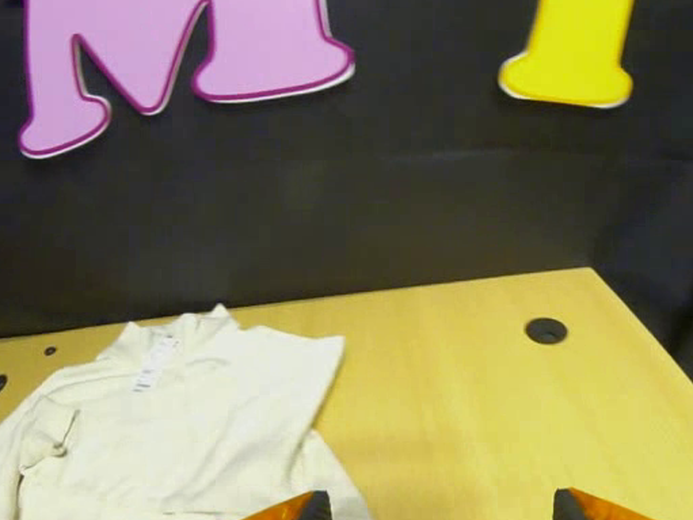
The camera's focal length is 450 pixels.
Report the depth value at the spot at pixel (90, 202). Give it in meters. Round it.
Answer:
0.46
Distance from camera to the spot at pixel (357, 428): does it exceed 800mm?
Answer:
No
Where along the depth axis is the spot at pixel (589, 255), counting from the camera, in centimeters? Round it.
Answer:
59
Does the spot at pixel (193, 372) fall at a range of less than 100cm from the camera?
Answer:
Yes
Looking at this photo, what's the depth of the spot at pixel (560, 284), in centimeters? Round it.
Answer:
58
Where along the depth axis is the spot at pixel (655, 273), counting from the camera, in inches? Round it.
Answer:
24
